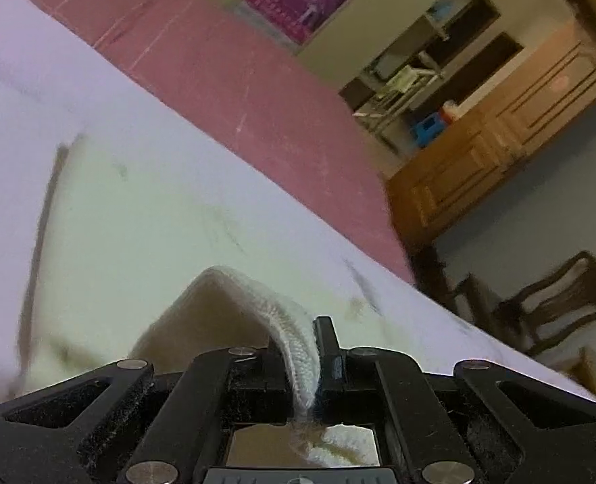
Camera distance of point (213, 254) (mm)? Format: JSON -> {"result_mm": 353}
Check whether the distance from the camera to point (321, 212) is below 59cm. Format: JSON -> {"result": false}
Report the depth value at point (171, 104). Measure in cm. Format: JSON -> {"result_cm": 99.4}
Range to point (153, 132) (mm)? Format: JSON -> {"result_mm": 383}
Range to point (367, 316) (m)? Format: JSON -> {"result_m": 0.468}
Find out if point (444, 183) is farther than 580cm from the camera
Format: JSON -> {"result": false}
